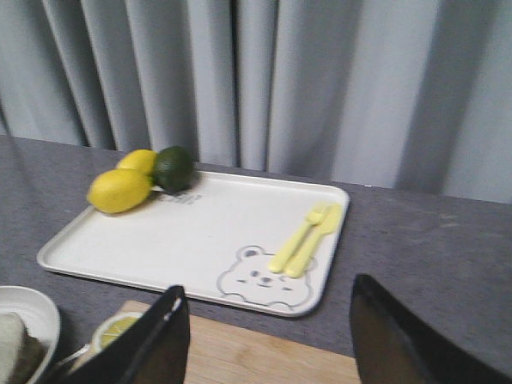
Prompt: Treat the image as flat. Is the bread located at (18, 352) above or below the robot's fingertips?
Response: Below.

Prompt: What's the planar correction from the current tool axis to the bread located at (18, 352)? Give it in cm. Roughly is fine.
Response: Left: 22 cm / down: 19 cm.

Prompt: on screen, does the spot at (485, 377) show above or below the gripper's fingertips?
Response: Below.

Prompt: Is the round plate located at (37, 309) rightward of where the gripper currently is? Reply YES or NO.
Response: NO.

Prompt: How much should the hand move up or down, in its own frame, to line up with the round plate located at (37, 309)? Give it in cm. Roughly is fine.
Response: Down: 21 cm.

